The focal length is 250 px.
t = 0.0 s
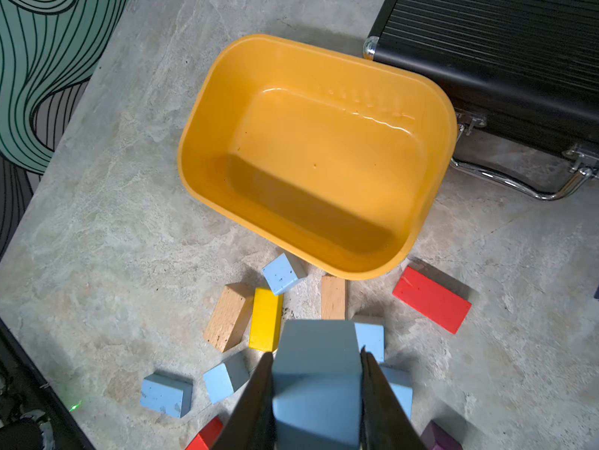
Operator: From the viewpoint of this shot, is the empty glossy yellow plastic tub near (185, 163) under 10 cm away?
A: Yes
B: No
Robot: B
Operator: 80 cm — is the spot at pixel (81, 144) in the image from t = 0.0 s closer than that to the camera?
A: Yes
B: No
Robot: A
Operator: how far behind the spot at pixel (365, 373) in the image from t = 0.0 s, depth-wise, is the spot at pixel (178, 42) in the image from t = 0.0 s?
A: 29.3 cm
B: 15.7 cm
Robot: A
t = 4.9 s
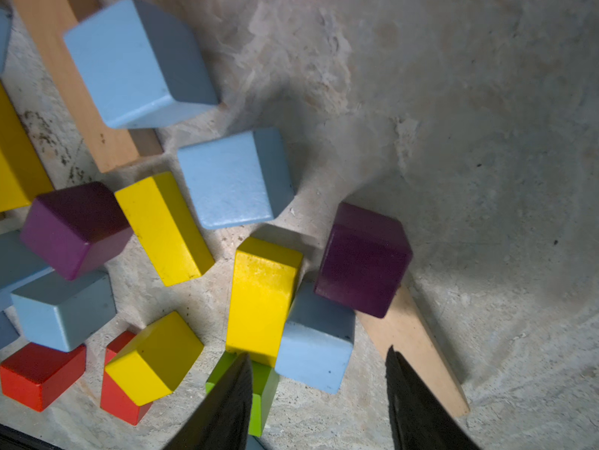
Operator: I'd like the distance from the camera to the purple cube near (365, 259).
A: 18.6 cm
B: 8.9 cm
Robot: B
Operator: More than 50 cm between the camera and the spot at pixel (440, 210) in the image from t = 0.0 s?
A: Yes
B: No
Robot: B
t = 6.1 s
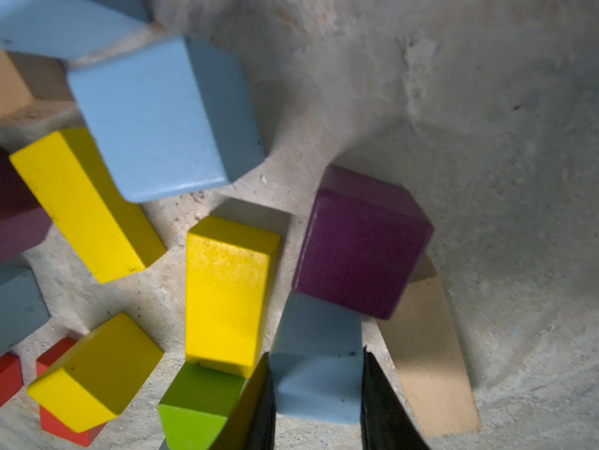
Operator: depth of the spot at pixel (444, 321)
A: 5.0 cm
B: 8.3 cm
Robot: B
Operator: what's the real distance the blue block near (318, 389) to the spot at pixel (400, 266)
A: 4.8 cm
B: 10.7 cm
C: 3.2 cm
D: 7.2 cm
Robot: A
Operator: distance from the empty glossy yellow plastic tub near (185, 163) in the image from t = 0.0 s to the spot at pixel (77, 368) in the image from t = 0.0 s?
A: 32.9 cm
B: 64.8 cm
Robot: A
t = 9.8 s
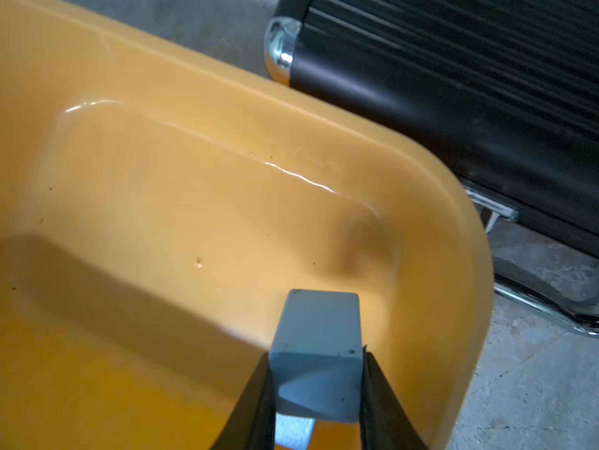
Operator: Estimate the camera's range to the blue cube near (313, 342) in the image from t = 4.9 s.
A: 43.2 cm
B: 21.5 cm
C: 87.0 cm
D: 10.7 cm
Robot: D
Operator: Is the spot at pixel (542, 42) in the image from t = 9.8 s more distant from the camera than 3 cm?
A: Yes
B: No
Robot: A
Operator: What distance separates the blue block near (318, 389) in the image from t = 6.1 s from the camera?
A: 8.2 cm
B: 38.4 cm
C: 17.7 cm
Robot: A
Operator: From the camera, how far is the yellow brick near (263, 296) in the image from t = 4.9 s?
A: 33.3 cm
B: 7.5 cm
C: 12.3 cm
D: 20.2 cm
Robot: C
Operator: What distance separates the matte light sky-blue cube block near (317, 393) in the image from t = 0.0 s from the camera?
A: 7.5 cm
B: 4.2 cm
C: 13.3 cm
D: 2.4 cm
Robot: A
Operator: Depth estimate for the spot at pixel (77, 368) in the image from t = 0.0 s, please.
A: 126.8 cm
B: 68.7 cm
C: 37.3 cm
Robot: C
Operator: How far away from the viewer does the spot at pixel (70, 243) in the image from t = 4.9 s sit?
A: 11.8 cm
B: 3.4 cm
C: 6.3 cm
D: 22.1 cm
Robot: A
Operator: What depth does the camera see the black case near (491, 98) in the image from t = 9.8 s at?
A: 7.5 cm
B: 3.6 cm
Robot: A
